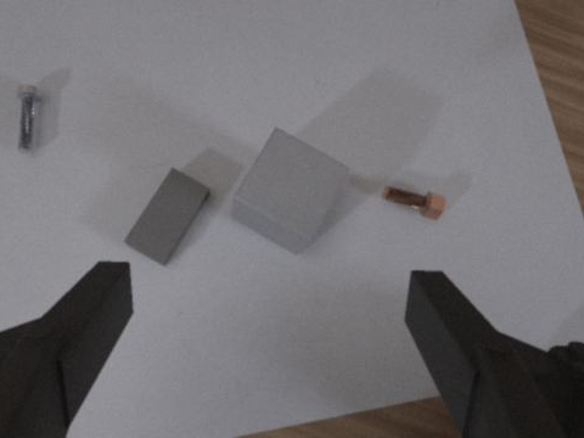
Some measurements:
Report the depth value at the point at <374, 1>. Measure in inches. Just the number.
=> 11.2
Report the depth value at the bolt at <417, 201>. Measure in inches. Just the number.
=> 9.7
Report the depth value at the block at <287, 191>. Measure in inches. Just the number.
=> 8.2
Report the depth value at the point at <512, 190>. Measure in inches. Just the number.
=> 10.6
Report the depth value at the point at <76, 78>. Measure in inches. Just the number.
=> 9.6
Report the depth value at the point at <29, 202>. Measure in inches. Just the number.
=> 8.9
